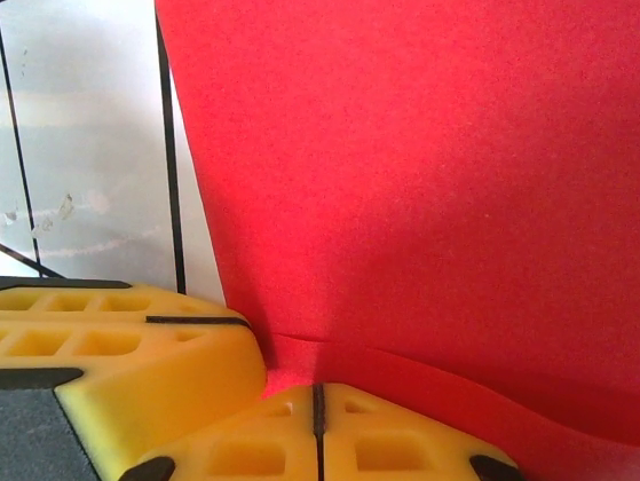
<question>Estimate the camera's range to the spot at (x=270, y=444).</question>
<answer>70 mm.</answer>
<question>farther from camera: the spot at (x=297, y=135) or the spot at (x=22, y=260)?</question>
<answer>The spot at (x=22, y=260).</answer>
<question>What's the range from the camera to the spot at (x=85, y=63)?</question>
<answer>126 mm.</answer>
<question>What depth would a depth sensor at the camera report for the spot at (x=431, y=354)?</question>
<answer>75 mm.</answer>
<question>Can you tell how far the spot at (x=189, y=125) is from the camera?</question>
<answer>102 mm.</answer>
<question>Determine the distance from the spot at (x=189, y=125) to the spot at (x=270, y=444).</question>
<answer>70 mm.</answer>
